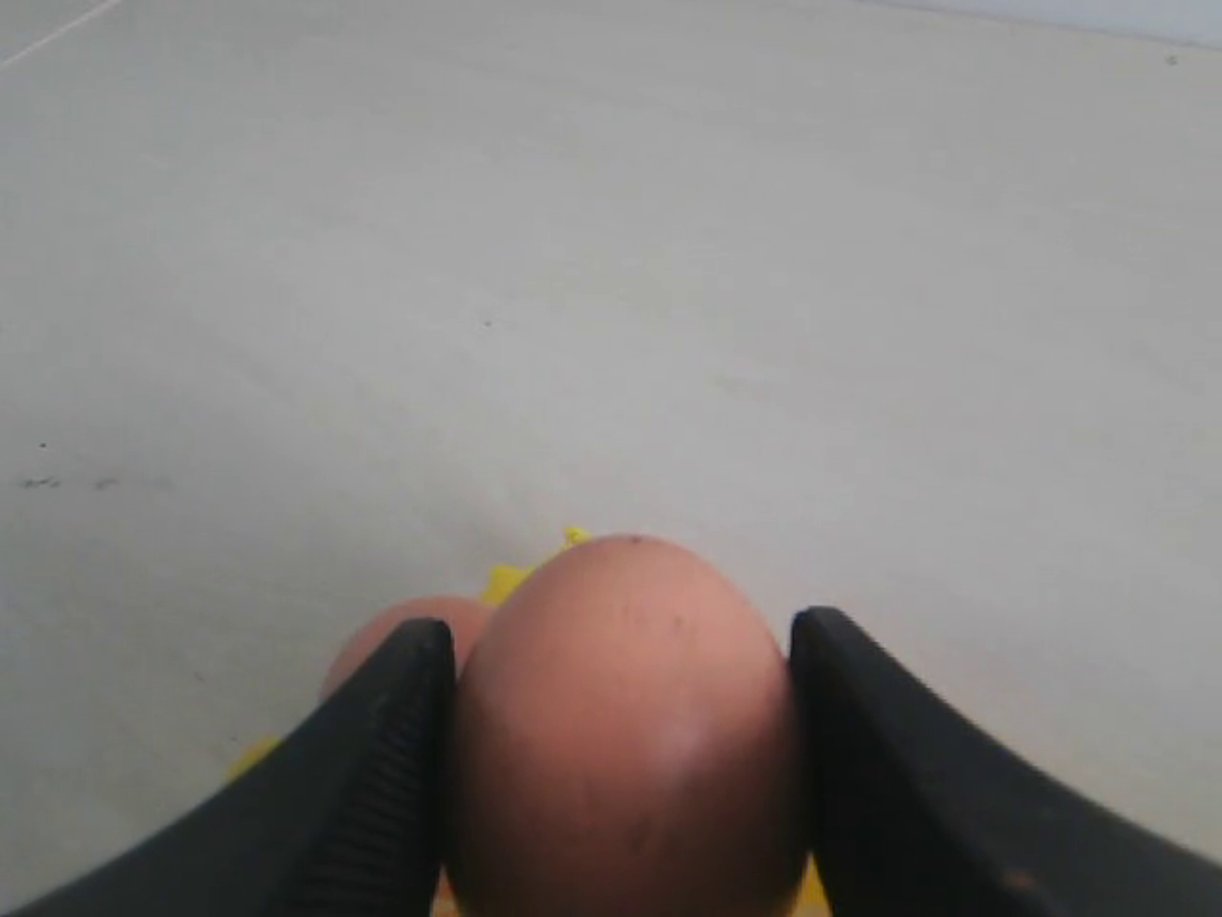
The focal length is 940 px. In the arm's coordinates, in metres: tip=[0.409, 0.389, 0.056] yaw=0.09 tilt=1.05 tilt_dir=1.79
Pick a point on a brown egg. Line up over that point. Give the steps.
Brown egg: at (627, 736)
Going straight down, the gripper lands at: (620, 685)
Error right in the image ≈ 0.005 m
Error up in the image ≈ -0.015 m
Image right, in the arm's axes = (cos(yaw), sin(yaw)) = (cos(0.09), sin(0.09)) = (0.996, 0.090)
Image up, in the arm's axes = (-sin(yaw), cos(yaw)) = (-0.090, 0.996)
Move = error right · image right + error up · image up = 0.005 · (0.996, 0.090) + (-0.015) · (-0.090, 0.996) = (0.006, -0.014) m
New position = tip + move = (0.409, 0.389) + (0.006, -0.014) = (0.415, 0.375) m
Length of the move = √(0.006² + (-0.014)²) = 0.015 m
Lined up before moving (within 0.02 m)? 0.015 < 0.02, so yes
